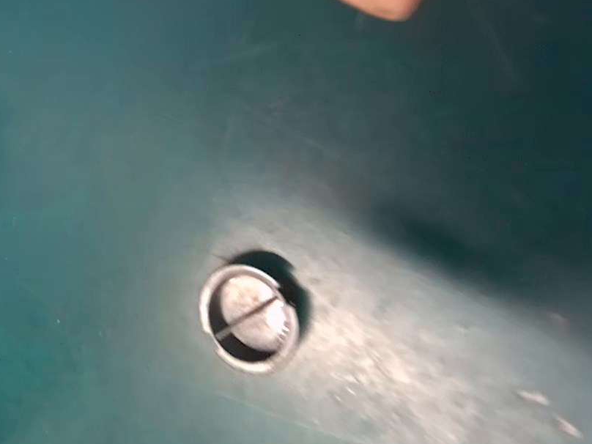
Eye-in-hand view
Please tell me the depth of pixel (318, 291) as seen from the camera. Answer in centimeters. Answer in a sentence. Looking through the camera, pixel (318, 291) is about 16.3 cm away.
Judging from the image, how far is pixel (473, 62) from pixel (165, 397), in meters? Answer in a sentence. The 3D distance between pixel (473, 62) and pixel (165, 397) comes to 0.148 m.
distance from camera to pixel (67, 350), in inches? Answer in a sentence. Pixel (67, 350) appears at a camera distance of 7.9 in.
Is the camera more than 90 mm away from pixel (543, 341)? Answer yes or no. yes
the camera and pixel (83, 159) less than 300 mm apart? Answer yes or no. yes
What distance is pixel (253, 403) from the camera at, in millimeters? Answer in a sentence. Pixel (253, 403) sits 177 mm from the camera.
